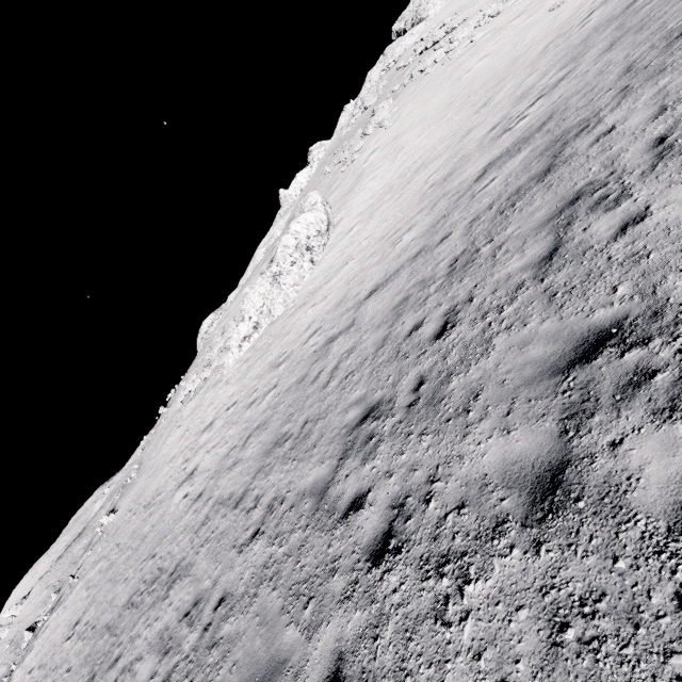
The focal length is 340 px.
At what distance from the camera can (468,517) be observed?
3719mm

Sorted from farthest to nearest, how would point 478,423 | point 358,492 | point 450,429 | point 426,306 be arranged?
point 426,306, point 358,492, point 450,429, point 478,423

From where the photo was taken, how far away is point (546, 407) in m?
3.87

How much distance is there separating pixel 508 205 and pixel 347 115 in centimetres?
5308

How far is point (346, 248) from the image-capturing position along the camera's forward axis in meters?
19.2

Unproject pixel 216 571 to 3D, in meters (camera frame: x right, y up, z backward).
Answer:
(-2.80, -5.20, -7.69)

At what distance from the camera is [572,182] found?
23.1ft

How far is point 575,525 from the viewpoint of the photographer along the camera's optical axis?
2887 mm

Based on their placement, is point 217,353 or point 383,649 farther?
point 217,353

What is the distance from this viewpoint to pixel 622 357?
3.57 metres

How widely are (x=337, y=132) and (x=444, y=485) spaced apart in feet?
179

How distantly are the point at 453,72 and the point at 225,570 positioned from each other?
32.4 m

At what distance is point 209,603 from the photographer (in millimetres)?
7035

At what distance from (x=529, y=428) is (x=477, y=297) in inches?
137

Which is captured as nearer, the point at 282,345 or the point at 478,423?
the point at 478,423

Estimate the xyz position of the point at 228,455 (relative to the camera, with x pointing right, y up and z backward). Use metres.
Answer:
(-4.23, -4.31, -12.84)

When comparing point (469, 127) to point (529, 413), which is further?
point (469, 127)

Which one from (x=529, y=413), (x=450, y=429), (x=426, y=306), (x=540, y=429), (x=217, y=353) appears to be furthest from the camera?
(x=217, y=353)

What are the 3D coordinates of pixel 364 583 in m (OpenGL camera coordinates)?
(0.30, -3.00, -4.21)

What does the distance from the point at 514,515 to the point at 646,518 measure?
1060 mm

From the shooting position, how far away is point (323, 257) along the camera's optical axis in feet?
69.7

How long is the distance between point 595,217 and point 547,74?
1359cm

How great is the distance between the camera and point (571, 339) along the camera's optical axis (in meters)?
4.27
